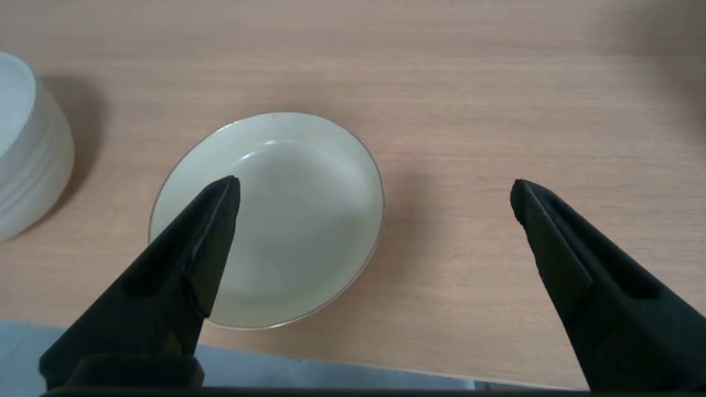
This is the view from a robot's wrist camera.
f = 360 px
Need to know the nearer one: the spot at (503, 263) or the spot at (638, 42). Should be the spot at (503, 263).
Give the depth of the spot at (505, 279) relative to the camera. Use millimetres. That's 226 mm.
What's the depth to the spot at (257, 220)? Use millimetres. Somewhere near 262 mm.
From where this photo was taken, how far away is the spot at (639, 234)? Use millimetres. Maybe 234 mm.
